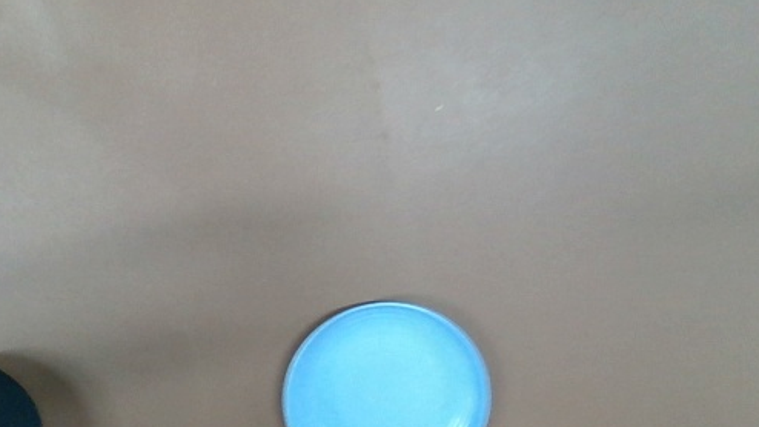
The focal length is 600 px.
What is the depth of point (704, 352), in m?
0.593
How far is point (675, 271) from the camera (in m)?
0.579
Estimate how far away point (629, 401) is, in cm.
60.0
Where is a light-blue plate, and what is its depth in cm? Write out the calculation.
Location: (386, 393)
Edges: (283, 399), (489, 399)
Apparent span = 489 - 283 = 206 px
Physical span ≈ 19.8 cm
Distance from the camera = focal length * physical span / apparent span = 600 * 19.8 / 206 = 57.7 cm
